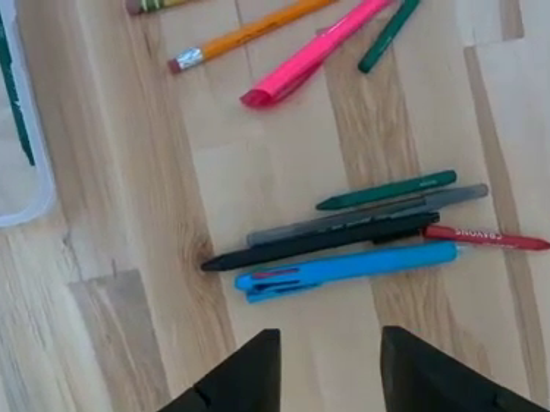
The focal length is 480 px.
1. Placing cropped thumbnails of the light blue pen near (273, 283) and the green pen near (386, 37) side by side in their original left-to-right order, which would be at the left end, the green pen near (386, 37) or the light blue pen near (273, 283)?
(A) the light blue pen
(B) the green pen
A
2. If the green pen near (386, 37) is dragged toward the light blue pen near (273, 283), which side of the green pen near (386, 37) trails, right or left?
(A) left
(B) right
B
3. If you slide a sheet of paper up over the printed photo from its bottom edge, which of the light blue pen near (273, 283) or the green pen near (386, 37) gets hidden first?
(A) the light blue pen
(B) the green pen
A
